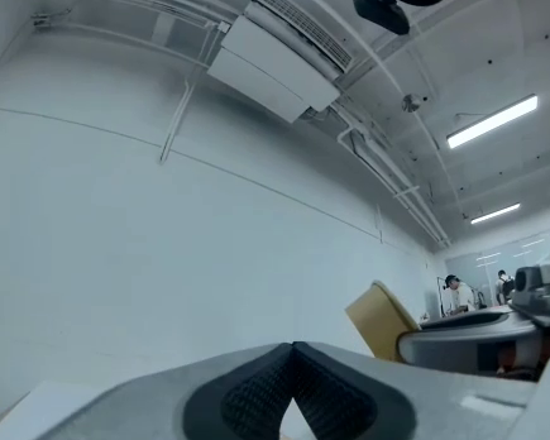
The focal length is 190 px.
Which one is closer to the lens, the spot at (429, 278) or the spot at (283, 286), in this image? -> The spot at (283, 286)
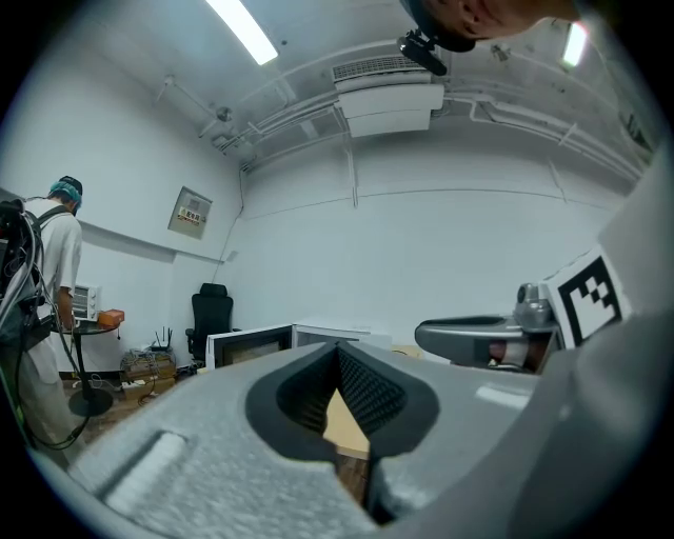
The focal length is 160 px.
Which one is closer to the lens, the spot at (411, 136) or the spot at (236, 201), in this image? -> The spot at (411, 136)
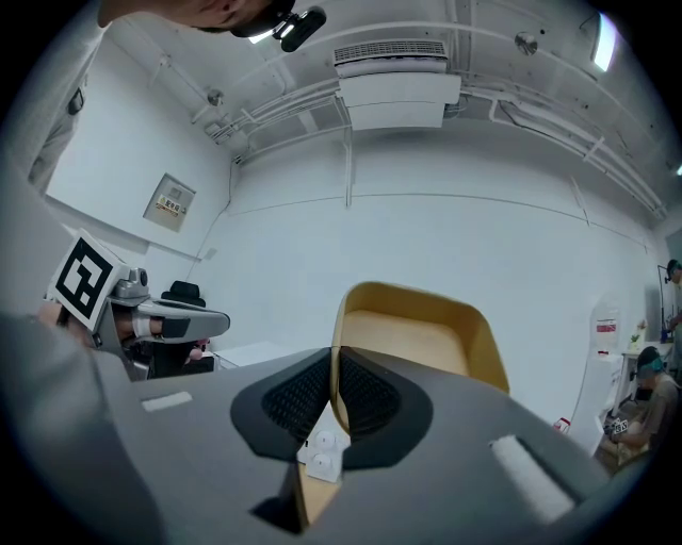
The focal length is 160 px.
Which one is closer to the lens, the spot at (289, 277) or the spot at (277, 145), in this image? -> The spot at (289, 277)
